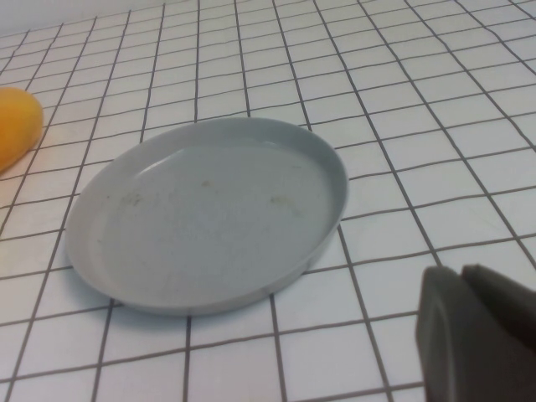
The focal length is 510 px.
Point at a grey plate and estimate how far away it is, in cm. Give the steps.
Position in the image: (213, 213)
Endpoints: (68, 252), (347, 183)
Span in the image = sqrt((347 - 68)**2 + (252 - 183)**2) = 287 px
Physical span ~ 19.3 cm
Distance from the camera = focal length * physical span / span in the image = 510 * 19.3 / 287 = 34.3 cm
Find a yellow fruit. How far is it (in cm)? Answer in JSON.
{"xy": [21, 110], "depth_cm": 48.1}
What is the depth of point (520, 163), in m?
0.359
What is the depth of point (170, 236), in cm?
36.0
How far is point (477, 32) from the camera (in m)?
0.525
